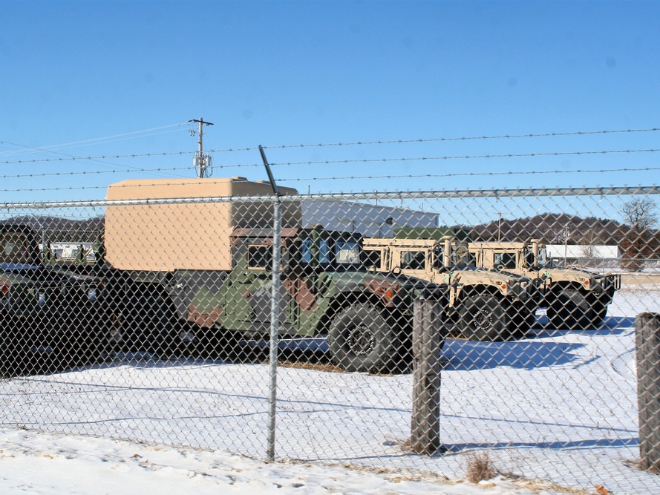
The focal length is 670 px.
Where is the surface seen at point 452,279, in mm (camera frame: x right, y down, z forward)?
(2320, 605, 12777)

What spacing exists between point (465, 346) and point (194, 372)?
14.7 feet

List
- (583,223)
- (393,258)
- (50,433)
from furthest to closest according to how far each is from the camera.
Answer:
(393,258)
(50,433)
(583,223)

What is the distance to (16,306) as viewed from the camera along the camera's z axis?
7.45 m

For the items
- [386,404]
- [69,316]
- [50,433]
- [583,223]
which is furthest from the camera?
[69,316]

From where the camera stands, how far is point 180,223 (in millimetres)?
11183

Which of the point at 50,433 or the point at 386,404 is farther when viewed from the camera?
the point at 386,404

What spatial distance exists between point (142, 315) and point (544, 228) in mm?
6300

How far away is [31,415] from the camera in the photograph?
19.1 feet

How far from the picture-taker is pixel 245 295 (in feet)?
28.8

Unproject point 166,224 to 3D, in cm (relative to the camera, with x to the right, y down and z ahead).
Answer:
(-276, -39, 1138)

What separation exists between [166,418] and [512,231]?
327 cm

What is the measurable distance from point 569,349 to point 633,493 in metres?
6.98

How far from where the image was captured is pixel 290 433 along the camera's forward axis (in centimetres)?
530

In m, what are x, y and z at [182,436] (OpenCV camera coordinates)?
(-1.13, 1.44, 5.14)

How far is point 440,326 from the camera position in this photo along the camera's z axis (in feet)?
16.4

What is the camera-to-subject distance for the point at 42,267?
8.40 meters

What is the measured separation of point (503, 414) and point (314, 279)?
3.25 meters

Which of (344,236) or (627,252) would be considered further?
(344,236)

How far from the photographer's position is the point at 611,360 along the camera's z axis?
30.7 feet

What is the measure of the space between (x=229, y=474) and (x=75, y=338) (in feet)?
15.6

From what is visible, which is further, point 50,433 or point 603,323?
point 603,323

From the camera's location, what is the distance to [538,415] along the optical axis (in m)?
6.01
